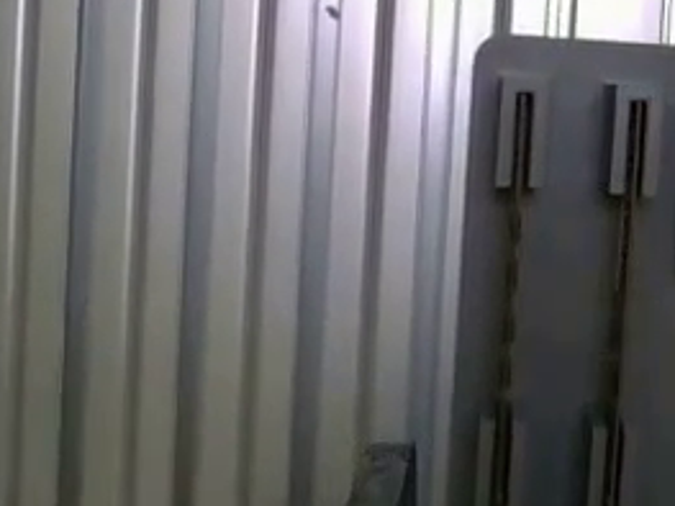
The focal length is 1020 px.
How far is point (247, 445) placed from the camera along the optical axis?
0.36 metres

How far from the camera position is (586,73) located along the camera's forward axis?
0.32 meters

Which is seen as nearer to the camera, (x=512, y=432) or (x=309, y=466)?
(x=512, y=432)

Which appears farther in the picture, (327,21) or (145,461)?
(145,461)

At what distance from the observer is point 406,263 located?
1.141ft

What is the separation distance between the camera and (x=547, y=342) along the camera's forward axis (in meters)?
0.34

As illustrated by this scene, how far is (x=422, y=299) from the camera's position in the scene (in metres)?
0.35

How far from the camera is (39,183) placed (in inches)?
14.19

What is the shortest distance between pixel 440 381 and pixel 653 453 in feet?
0.25

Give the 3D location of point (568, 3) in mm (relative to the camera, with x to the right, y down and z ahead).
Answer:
(77, -83, 329)

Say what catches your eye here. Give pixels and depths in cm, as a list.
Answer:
- ram (609, 299): 33.2 cm

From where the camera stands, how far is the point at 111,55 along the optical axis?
35.2 centimetres

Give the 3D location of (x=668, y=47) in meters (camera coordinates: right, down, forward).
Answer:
(0.110, -0.068, 0.321)

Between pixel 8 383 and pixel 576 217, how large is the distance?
0.660 feet

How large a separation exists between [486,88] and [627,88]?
0.05 metres

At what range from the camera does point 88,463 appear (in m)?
0.37

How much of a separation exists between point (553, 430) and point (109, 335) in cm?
15.4
